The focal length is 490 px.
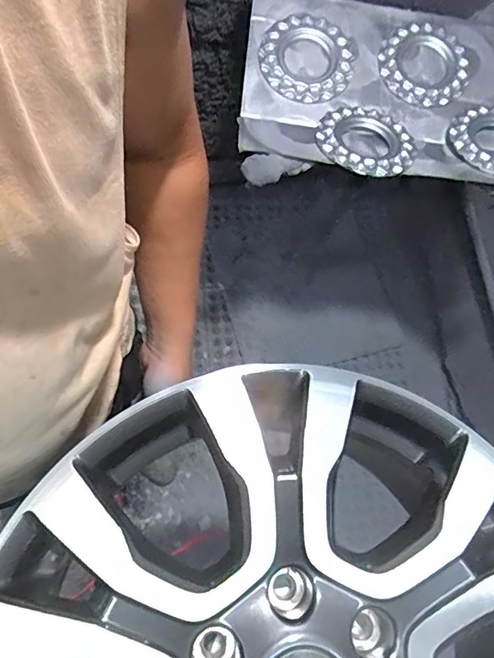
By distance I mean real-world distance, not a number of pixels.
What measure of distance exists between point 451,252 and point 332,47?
69.6 centimetres

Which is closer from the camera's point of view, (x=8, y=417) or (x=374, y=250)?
(x=8, y=417)

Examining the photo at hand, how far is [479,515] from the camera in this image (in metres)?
0.438

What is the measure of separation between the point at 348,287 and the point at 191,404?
4.544 ft

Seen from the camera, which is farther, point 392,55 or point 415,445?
point 392,55

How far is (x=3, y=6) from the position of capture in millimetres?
184

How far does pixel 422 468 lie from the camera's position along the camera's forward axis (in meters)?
0.449

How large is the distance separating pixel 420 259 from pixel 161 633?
133.2cm

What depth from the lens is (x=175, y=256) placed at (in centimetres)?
51.0

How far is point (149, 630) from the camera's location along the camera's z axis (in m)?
0.347

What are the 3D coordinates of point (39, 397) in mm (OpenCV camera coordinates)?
(-142, 47, 337)

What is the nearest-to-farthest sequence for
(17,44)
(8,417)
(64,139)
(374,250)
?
(17,44)
(64,139)
(8,417)
(374,250)

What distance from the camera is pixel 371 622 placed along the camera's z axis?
0.406 m

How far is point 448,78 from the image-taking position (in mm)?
906

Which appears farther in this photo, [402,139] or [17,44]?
[402,139]

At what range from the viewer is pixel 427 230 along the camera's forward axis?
142.0 centimetres

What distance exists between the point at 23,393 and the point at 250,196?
4.335ft

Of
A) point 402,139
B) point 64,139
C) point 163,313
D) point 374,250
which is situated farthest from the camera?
point 374,250

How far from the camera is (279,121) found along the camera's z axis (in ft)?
2.806

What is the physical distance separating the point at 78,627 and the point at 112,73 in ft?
1.533

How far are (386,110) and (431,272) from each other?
2.194ft

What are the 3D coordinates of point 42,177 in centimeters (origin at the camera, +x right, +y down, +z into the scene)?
(-9.4, -7.0, 22.8)

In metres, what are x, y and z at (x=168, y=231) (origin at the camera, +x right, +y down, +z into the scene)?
(-0.079, -0.097, 0.492)
